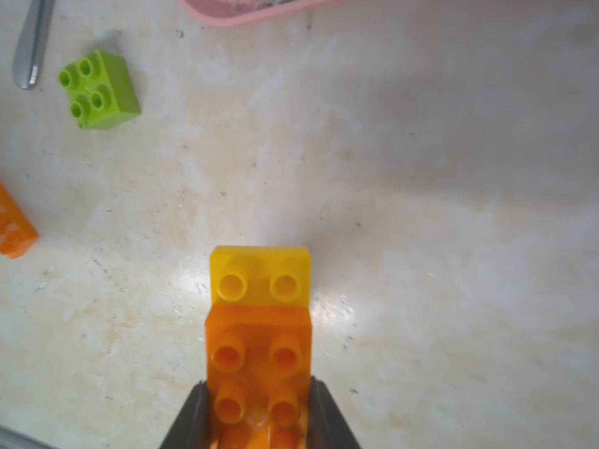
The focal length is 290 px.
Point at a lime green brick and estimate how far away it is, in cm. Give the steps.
Position in the image: (95, 79)
Edges: (69, 101), (130, 79)
Apparent size = √((130 − 69)² + (101 − 79)²) = 65 px
Physical size ≈ 3.7 cm
Distance = focal length × physical size / apparent size = 290 × 3.7 / 65 = 16.5 cm
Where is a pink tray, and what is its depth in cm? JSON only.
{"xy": [225, 1], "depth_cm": 14.2}
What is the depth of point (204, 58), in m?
0.157
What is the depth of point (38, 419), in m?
0.315
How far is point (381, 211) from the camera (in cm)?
15.1
